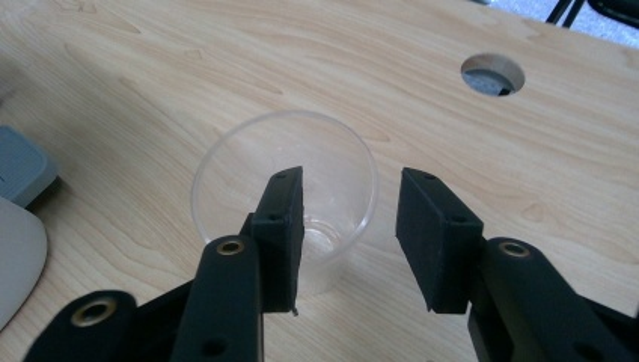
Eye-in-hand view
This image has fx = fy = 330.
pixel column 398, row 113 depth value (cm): 25.4
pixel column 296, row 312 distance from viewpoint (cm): 18.6
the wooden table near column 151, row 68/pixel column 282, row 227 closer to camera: pixel column 282, row 227
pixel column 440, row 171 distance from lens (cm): 22.7
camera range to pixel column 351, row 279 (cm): 19.6
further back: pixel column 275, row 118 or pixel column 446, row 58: pixel column 446, row 58
